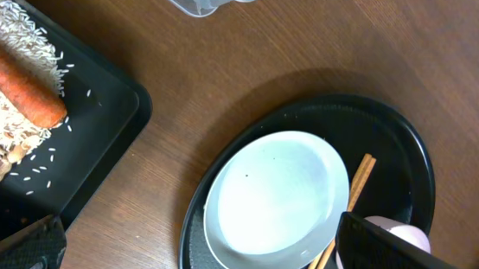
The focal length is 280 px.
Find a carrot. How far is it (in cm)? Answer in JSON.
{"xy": [38, 103], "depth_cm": 22.7}
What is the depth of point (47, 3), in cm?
24.5
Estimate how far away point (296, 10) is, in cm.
30.5
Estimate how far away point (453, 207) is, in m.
0.435
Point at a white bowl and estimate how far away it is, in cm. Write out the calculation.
Pixel: (277, 199)
Edges: (219, 261), (333, 148)
Size in the image = √((333 − 219)² + (261 − 148)²) = 161 px
Physical size ≈ 19.0 cm
Distance = focal length × physical size ÷ size in the image = 280 × 19.0 ÷ 161 = 33.0 cm
